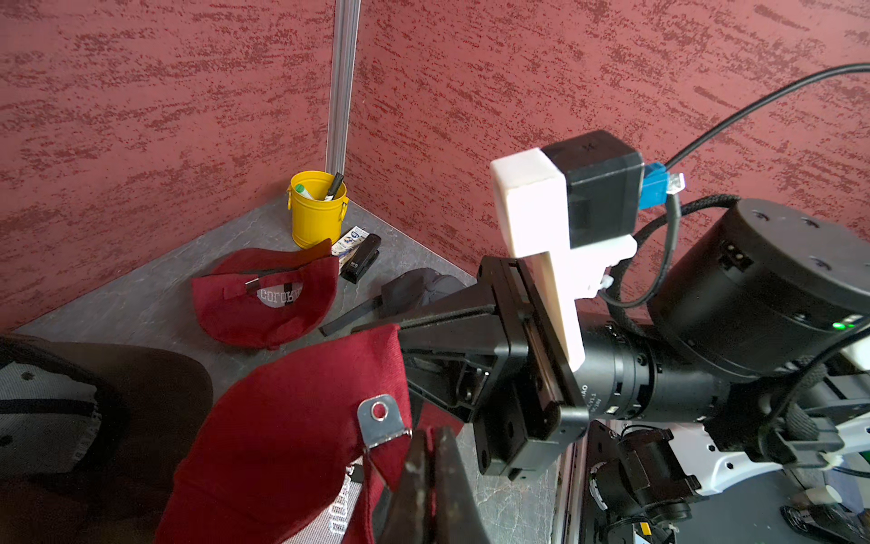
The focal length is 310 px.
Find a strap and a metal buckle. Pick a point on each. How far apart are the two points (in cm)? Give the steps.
Strap: at (373, 303), depth ≈ 56.6 cm
Metal buckle: at (382, 425), depth ≈ 12.1 cm
Offset across the image ≈ 8.9 cm
Depth offset = 56.6 - 12.1 = 44.5 cm
Straight-line distance = √(offset across the image² + depth offset²) = √(8.9² + 44.5²) = 45.4 cm
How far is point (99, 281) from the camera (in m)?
0.445
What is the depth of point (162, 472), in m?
0.325
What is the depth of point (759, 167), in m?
0.444
